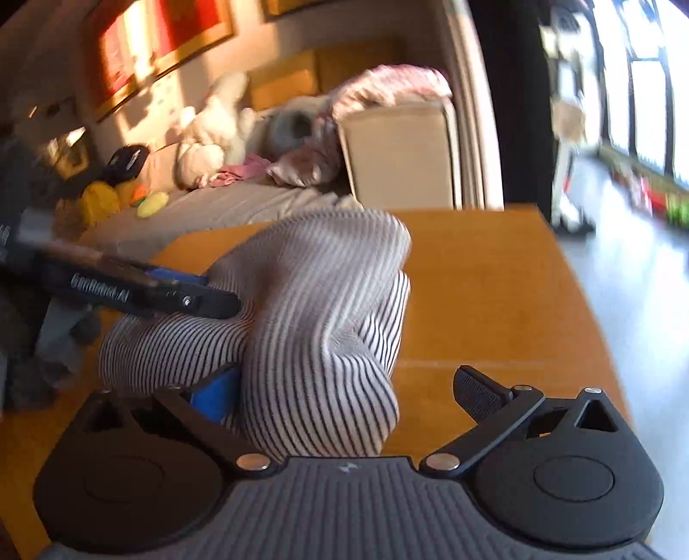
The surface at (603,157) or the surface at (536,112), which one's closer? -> the surface at (536,112)
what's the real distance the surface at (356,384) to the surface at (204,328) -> 0.095 m
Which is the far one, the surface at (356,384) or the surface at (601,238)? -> the surface at (601,238)
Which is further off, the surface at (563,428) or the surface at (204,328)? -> the surface at (204,328)
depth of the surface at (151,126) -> 1.736 m
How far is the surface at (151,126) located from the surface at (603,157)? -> 4.219 m
